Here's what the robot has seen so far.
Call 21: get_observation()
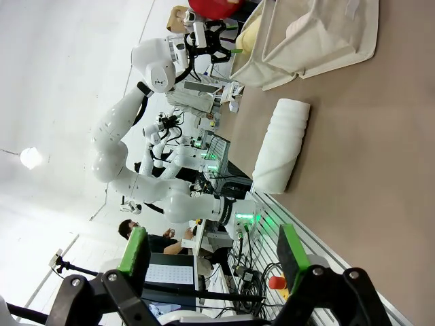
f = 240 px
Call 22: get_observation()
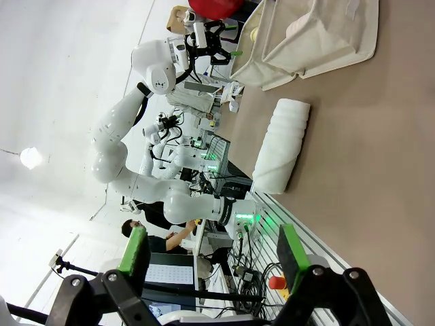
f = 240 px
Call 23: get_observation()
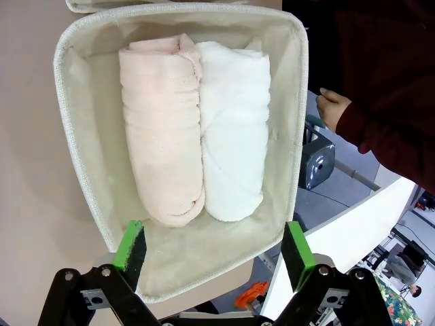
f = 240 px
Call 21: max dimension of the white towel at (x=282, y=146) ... 21.3 cm.
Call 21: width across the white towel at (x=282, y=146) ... 8.5 cm.
